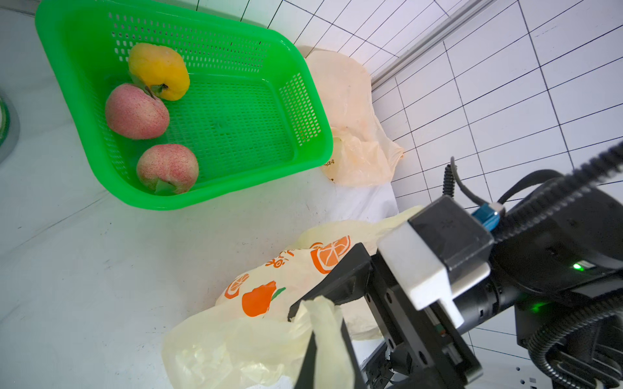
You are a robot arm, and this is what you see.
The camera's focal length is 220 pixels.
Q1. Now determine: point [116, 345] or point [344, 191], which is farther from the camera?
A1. point [344, 191]

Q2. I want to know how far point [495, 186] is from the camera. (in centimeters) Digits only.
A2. 60.8

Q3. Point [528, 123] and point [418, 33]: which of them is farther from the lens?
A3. point [418, 33]

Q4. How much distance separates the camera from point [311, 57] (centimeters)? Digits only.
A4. 54.8

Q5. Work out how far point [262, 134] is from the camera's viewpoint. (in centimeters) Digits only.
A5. 48.0

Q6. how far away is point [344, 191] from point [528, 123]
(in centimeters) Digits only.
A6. 48.0

